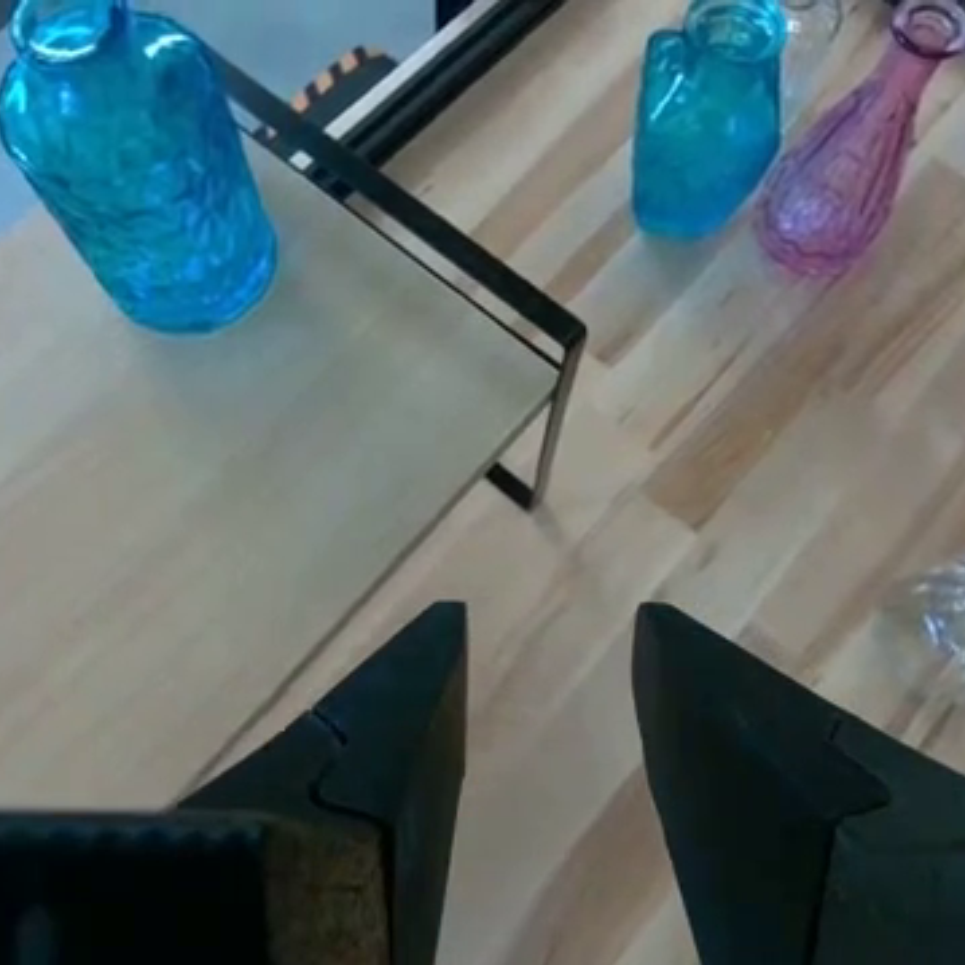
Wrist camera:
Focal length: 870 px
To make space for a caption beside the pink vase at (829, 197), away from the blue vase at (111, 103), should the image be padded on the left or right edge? right
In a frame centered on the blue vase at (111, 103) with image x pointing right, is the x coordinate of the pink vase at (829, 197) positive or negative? positive
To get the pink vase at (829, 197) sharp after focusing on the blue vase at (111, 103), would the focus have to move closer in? no
